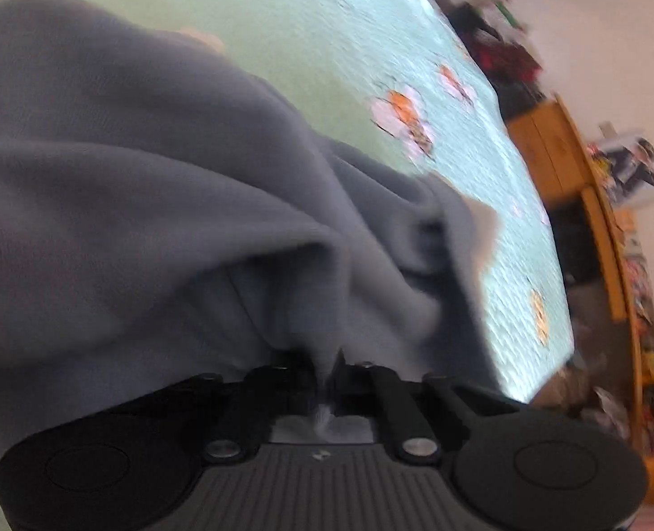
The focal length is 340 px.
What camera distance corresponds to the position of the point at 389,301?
13.7 centimetres

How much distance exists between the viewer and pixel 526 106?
3.720 feet

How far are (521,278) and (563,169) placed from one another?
99.0cm

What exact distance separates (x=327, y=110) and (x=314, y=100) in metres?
0.013

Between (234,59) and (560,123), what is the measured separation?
1405 millimetres

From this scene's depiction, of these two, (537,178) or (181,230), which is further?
(537,178)

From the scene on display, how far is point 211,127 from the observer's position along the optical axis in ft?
0.358

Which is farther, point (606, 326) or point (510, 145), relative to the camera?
point (606, 326)

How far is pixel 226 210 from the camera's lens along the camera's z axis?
0.330ft

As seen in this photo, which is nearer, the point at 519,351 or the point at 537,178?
the point at 519,351

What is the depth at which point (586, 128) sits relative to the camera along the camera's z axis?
1.290m

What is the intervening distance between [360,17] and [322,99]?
0.253m

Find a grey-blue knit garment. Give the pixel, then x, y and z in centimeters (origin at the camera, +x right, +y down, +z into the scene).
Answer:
(155, 182), at (-5.2, -2.6, 9.1)

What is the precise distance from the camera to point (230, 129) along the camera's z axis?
110 millimetres

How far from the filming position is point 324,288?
4.20 inches

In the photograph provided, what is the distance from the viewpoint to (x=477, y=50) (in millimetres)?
1301

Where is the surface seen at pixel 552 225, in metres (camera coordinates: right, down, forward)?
(1.001, -0.179, 1.232)

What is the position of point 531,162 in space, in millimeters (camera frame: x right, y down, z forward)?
(856, -433, 1166)
